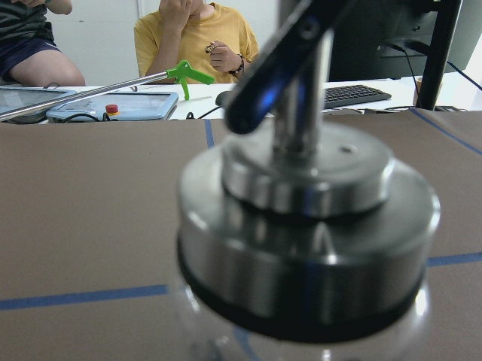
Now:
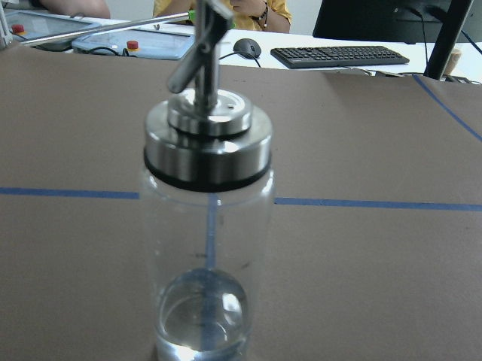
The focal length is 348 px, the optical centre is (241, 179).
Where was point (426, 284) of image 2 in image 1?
out of view
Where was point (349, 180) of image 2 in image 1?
hidden
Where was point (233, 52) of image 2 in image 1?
[217, 106]
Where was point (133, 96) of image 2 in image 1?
[120, 164]
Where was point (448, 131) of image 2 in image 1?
[469, 163]
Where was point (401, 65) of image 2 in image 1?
[385, 101]
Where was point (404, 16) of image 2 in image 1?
[387, 53]
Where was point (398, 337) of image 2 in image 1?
out of view
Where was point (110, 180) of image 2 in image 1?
[102, 274]
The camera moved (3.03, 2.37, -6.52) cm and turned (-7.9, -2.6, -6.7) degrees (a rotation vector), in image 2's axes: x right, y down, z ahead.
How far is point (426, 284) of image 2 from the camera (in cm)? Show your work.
Same point in image 1: out of view, so can't triangulate
Estimated depth ≈ 29.4 cm
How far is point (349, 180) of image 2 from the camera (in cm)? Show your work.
Same point in image 1: hidden, so can't triangulate
Estimated depth ≈ 40.5 cm
